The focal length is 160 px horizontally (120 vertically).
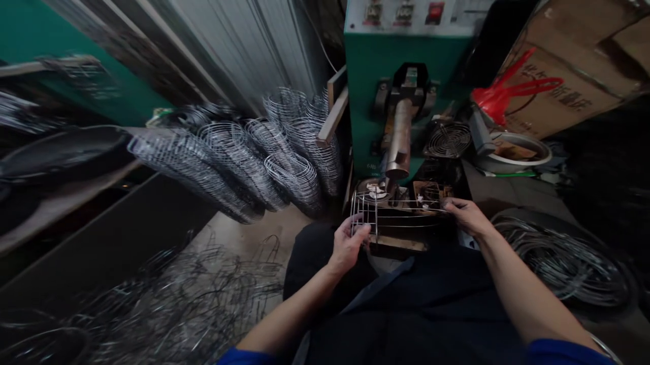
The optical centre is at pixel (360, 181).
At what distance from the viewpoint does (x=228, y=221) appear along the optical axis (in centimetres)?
101.2

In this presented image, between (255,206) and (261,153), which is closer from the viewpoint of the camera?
(261,153)

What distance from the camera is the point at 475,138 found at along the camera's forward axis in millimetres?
371

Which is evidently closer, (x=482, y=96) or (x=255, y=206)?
(x=482, y=96)

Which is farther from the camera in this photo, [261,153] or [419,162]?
[419,162]

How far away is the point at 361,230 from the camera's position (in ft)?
1.03

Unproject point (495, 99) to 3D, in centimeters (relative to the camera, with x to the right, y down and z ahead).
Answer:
(40.9, -33.1, 48.1)

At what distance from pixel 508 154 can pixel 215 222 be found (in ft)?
5.52

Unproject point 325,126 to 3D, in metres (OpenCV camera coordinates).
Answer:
(-0.090, -0.193, 0.414)

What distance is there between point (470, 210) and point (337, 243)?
0.29 m

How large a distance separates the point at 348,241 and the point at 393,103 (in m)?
0.46

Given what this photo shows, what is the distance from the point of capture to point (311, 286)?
0.29 metres

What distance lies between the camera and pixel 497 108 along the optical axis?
1.598 feet

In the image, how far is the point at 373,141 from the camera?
0.69 m

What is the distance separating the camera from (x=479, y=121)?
0.38 metres

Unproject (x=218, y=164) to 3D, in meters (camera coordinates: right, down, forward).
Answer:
(-0.554, -0.092, 0.619)

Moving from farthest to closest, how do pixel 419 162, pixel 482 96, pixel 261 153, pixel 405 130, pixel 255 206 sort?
pixel 255 206
pixel 419 162
pixel 261 153
pixel 482 96
pixel 405 130

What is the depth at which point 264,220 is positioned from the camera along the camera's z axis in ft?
3.41

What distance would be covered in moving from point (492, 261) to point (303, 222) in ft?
3.21

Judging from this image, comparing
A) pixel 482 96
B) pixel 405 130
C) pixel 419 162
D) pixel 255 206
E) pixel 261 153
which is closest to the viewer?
pixel 405 130

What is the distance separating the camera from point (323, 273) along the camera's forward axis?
0.30 metres

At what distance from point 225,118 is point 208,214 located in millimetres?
932

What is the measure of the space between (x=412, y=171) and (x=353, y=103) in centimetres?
52.2
